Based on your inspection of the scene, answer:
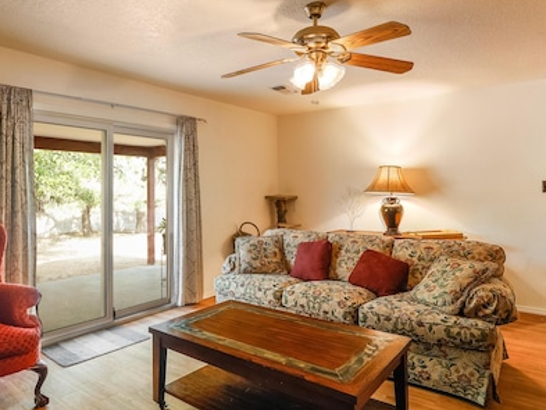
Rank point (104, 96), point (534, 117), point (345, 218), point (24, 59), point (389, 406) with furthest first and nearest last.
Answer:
1. point (345, 218)
2. point (534, 117)
3. point (104, 96)
4. point (24, 59)
5. point (389, 406)

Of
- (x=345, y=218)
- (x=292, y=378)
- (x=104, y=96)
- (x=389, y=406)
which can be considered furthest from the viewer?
(x=345, y=218)

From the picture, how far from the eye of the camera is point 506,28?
118 inches

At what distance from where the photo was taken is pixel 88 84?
3.48m

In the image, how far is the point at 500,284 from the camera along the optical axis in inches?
110

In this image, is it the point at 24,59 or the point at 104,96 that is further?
the point at 104,96

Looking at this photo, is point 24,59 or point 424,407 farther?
point 24,59

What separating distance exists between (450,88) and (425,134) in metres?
0.59

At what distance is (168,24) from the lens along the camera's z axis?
2643 mm

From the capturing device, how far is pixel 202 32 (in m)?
2.81

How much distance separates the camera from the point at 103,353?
121 inches

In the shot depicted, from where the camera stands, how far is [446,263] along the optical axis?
2.99 meters

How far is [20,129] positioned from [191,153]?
1831 mm

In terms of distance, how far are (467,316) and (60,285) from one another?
140 inches

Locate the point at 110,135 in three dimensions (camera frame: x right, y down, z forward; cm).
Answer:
(-162, -69, 370)

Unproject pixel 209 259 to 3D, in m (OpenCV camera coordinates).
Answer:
(-0.81, 0.68, 4.77)

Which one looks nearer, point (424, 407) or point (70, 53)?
point (424, 407)

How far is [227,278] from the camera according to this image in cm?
378

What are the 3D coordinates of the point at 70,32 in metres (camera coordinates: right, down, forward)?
(-1.47, -1.24, 2.69)

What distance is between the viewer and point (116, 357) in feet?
9.84

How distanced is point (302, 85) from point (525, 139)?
315cm

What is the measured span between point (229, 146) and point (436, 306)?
323 cm

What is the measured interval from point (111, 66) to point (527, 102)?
4279 millimetres
